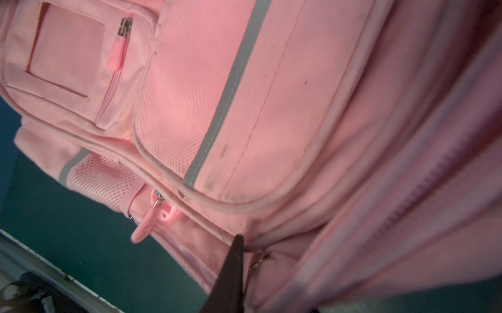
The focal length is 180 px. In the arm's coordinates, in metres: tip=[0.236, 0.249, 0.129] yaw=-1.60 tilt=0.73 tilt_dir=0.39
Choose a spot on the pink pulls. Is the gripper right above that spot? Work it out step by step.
Pink pulls: at (146, 227)
Spot straight below the gripper: (255, 247)
Offset right in the picture ≈ -0.096 m
Offset up in the picture ≈ 0.001 m
Picture right, in the arm's axes = (cos(yaw), sin(yaw)) = (cos(-1.60), sin(-1.60)) = (-0.029, -1.000)
Picture up, in the arm's axes = (-sin(yaw), cos(yaw)) = (1.000, -0.029)
Move = offset right * picture right + offset up * picture up = -0.096 * (-0.029, -1.000) + 0.001 * (1.000, -0.029) = (0.004, 0.096) m
Goal = tip + move = (0.236, 0.249) + (0.004, 0.096) = (0.240, 0.345) m
Length of the move = sqrt(0.004^2 + 0.096^2) = 0.096 m
Lined up (within 0.02 m)? 0.096 >= 0.02, so no
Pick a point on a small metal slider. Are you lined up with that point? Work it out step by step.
Small metal slider: at (262, 258)
Spot straight below the gripper: (255, 247)
Offset right in the picture ≈ 0.006 m
Offset up in the picture ≈ -0.002 m
Picture right, in the arm's axes = (cos(yaw), sin(yaw)) = (cos(-1.60), sin(-1.60)) = (-0.029, -1.000)
Picture up, in the arm's axes = (-sin(yaw), cos(yaw)) = (1.000, -0.029)
Move = offset right * picture right + offset up * picture up = 0.006 * (-0.029, -1.000) + (-0.002) * (1.000, -0.029) = (-0.002, -0.006) m
Goal = tip + move = (0.236, 0.249) + (-0.002, -0.006) = (0.234, 0.243) m
Length of the move = sqrt((-0.002)^2 + (-0.006)^2) = 0.006 m
Lined up (within 0.02 m)? 0.006 < 0.02, so yes
